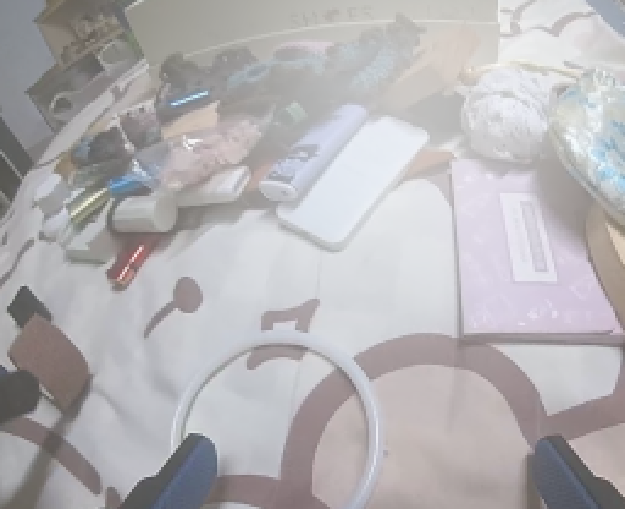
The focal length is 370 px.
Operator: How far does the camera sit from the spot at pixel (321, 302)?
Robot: Maybe 5.8 in.
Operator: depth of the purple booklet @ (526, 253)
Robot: Looks like 5.1 in.
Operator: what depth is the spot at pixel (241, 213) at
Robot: About 7.6 in.
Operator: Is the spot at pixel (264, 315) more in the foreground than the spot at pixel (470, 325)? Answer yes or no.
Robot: no
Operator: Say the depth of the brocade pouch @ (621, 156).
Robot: It's 4.3 in away.
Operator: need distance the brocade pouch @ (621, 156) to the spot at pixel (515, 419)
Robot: About 4.5 in, straight-line.
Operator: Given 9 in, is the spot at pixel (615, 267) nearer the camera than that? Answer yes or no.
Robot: yes
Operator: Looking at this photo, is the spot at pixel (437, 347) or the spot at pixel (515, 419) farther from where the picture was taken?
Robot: Looks like the spot at pixel (437, 347).
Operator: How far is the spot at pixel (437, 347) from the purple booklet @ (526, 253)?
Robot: roughly 2.1 in
